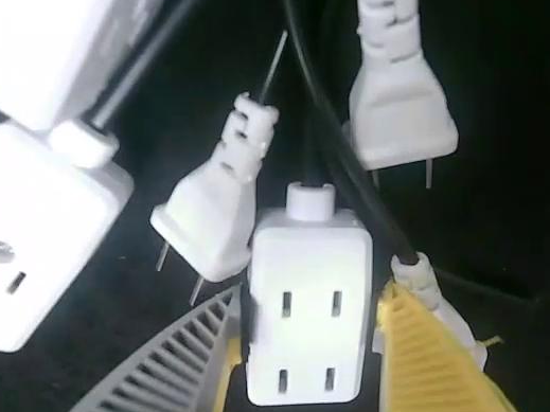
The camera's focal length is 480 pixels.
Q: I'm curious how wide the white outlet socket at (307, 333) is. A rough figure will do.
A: That'd be about 3 centimetres.
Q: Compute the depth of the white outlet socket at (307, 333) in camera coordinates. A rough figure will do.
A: Its depth is about 12 centimetres.
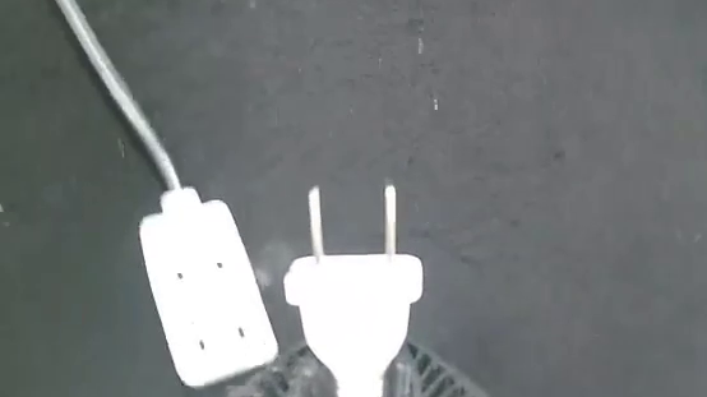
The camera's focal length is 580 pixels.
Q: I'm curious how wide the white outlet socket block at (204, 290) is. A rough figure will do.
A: That'd be about 3 centimetres.
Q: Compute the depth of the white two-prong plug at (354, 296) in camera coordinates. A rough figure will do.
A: Its depth is about 12 centimetres.
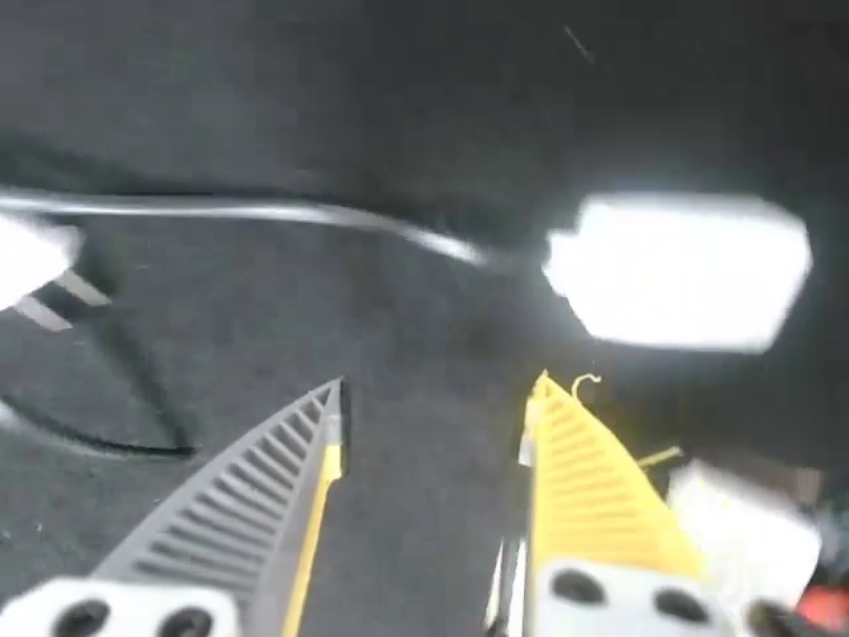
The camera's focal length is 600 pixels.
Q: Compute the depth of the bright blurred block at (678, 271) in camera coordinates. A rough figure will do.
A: Its depth is about 16 centimetres.
